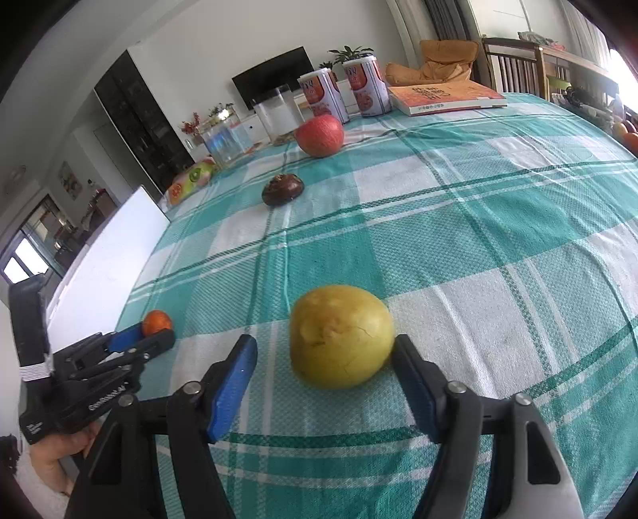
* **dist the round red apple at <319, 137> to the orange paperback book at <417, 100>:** 20.9 cm
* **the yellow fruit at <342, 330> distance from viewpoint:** 9.2 cm
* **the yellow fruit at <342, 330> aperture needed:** 4.4 cm
